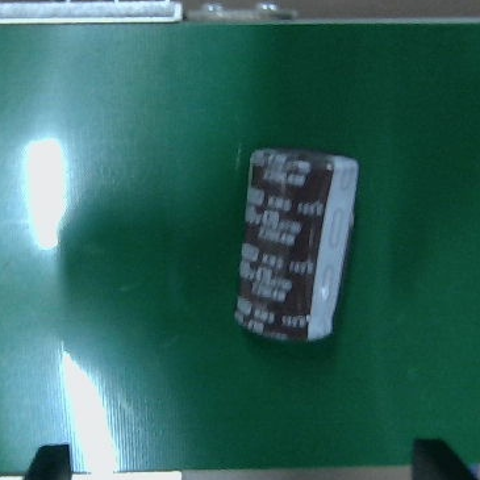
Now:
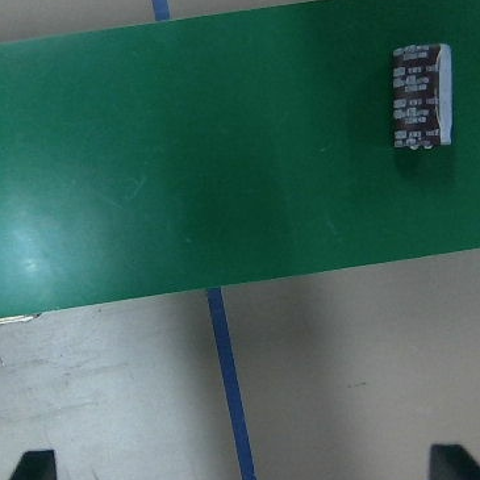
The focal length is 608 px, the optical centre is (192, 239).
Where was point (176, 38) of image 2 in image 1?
out of view
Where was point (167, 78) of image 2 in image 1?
out of view
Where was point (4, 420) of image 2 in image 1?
out of view
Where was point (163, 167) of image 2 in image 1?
out of view
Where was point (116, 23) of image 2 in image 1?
out of view
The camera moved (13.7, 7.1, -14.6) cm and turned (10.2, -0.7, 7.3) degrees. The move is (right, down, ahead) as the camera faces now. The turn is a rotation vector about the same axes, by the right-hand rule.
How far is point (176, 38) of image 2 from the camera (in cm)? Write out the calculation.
In image 1: out of view, so can't triangulate
Depth ≈ 34.0 cm
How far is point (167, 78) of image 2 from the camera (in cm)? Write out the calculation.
In image 1: out of view, so can't triangulate
Depth ≈ 34.2 cm
